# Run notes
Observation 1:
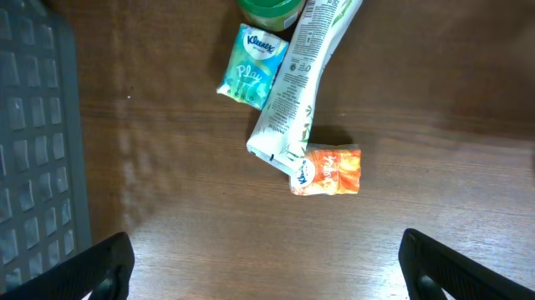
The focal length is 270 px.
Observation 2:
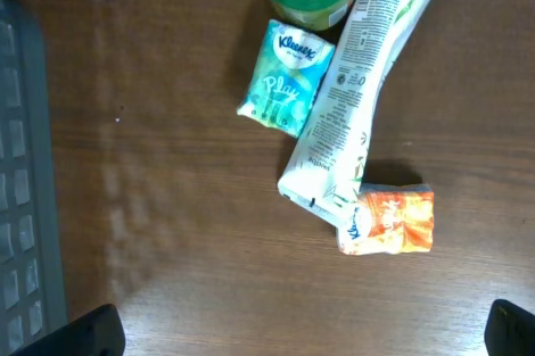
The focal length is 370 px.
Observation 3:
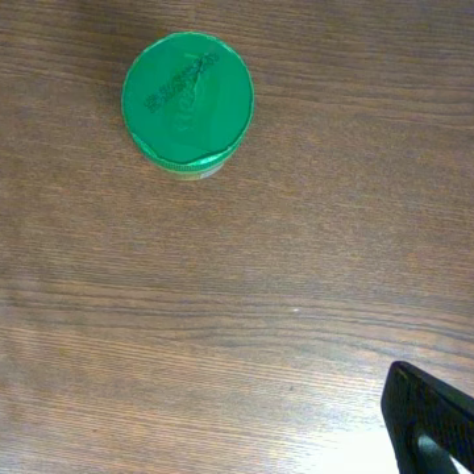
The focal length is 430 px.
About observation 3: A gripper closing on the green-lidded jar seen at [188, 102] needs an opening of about 66 millimeters.
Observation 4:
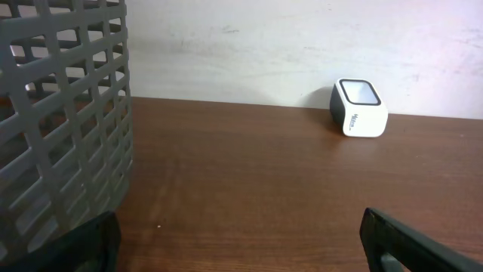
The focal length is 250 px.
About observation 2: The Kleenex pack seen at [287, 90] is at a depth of 268 millimeters.
